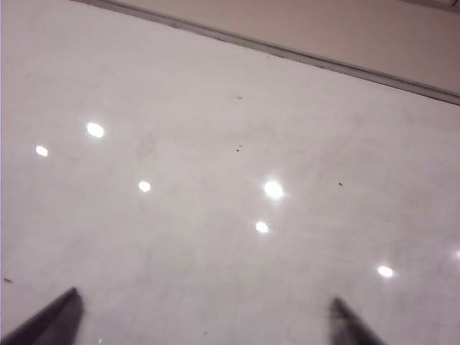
If the hand keeps moving straight where it points, how far until the fingertips are level with the whiteboard at (215, 180) in metres? Digits only. -> 0.254
